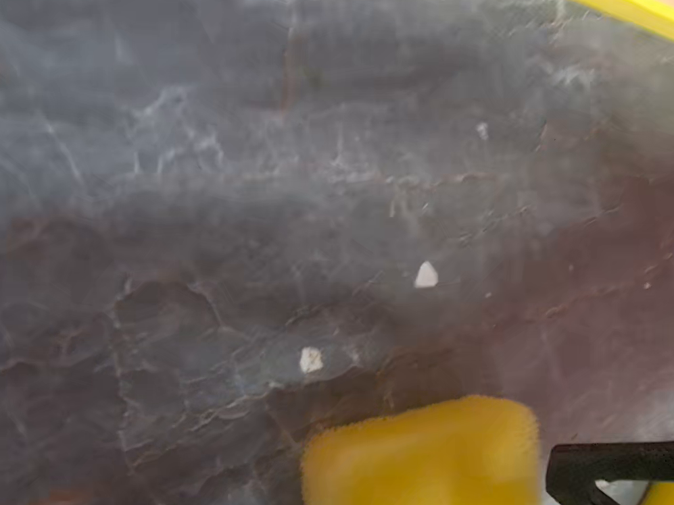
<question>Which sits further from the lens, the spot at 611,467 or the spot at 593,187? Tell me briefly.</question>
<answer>the spot at 593,187</answer>
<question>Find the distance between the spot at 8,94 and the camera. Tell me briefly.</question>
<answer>Estimated at 12.4 cm.</answer>
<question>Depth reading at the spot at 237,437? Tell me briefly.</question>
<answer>Approximately 12.9 cm.</answer>
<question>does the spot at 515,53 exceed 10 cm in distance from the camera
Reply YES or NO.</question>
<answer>YES</answer>
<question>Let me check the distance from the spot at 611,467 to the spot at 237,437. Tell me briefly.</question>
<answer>approx 11.2 cm</answer>
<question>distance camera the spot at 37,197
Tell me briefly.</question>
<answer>Depth: 12.2 cm.</answer>
